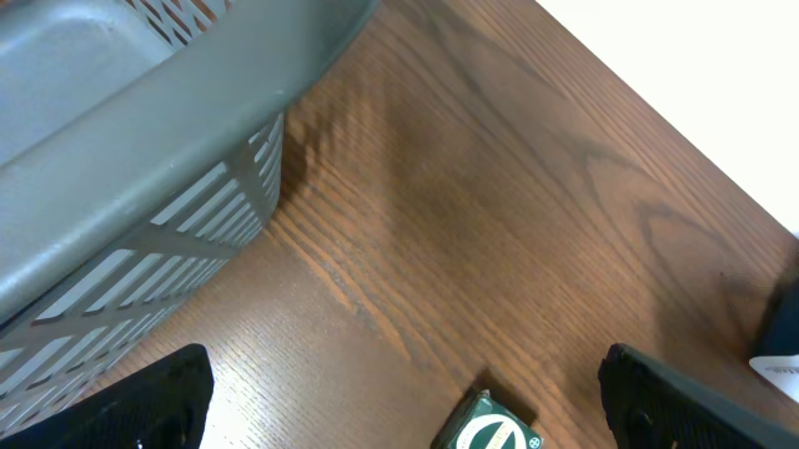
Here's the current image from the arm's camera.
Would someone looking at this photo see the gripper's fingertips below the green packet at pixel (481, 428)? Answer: No.
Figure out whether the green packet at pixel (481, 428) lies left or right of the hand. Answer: It's right for the green packet at pixel (481, 428).
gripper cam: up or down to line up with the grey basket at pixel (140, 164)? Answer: Nudge it up.
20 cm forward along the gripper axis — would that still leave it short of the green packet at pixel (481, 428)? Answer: no
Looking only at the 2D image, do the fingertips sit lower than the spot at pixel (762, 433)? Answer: No.
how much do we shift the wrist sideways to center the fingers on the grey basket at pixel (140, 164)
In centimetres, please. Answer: Approximately 5.1 cm left.
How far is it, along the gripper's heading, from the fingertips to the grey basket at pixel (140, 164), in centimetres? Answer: Still 0.6 cm.
